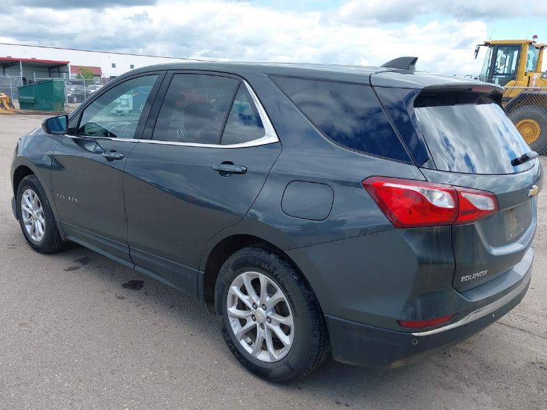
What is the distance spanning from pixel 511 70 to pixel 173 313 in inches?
542

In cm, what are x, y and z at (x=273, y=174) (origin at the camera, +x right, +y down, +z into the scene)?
(0, -17, 276)

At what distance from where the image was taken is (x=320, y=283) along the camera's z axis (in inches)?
101

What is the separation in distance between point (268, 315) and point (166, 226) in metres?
0.99

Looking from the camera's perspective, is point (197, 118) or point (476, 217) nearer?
point (476, 217)

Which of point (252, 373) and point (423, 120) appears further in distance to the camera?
point (252, 373)

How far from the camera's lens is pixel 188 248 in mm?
3256

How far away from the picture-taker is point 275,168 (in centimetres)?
276

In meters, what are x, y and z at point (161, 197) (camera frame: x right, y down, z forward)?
(-0.75, -0.05, 3.36)

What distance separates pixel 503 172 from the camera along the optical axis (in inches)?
105

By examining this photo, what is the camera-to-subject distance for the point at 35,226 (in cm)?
486

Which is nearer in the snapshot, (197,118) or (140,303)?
(197,118)

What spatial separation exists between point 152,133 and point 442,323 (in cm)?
229

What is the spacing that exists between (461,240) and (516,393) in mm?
1184

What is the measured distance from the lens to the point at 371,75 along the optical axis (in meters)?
2.68

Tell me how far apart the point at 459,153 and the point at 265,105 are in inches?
44.0

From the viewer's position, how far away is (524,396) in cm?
288

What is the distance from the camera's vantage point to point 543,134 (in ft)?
43.1

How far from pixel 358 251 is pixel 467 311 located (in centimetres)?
64

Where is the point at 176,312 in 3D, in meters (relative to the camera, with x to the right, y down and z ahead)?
(-0.74, 0.82, 3.84)

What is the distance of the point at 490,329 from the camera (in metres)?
3.66

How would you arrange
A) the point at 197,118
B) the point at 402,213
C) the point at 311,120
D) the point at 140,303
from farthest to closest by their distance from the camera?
the point at 140,303 → the point at 197,118 → the point at 311,120 → the point at 402,213

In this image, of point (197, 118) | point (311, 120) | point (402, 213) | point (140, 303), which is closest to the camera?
point (402, 213)
